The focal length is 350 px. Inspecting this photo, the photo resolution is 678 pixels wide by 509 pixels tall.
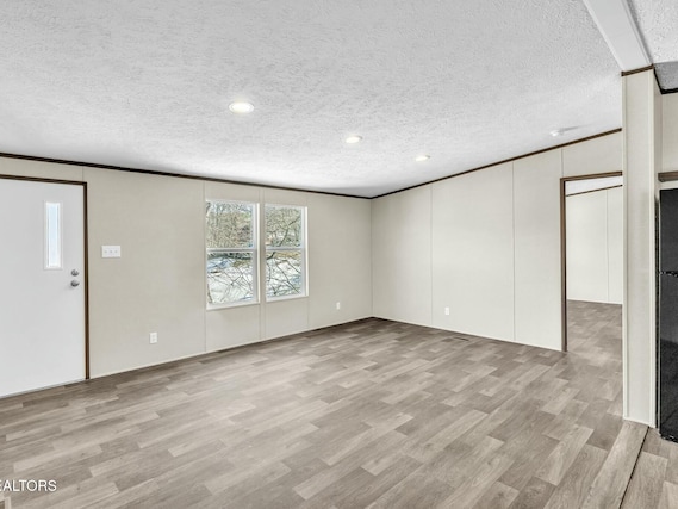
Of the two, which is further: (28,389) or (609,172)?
(609,172)

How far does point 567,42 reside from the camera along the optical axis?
2.16 m

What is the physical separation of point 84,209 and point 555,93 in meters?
4.55

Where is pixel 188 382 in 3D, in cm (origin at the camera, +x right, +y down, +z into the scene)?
(-154, 130, 350)

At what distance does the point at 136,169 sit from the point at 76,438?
8.90 ft

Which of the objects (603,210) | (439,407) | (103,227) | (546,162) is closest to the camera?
(439,407)

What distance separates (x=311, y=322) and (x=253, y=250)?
156cm

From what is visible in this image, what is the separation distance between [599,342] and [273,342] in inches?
175

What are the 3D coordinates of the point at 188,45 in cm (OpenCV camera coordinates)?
(-79, -110, 180)

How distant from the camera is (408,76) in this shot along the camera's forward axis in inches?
93.0

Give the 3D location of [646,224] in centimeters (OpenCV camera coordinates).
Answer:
(222, -21, 257)

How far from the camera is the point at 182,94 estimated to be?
91.0 inches

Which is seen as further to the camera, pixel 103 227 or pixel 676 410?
pixel 103 227

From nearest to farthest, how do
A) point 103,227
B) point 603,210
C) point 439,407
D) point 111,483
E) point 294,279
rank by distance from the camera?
1. point 111,483
2. point 439,407
3. point 103,227
4. point 294,279
5. point 603,210

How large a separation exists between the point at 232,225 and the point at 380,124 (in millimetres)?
2580

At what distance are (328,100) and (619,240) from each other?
304 inches

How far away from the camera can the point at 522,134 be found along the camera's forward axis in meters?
3.80

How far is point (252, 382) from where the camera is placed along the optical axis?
350cm

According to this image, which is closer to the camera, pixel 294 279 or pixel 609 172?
pixel 609 172

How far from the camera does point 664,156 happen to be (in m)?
2.91

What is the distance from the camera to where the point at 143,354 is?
3918mm

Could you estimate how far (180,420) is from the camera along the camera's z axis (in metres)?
2.72

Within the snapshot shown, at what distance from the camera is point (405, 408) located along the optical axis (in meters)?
2.91
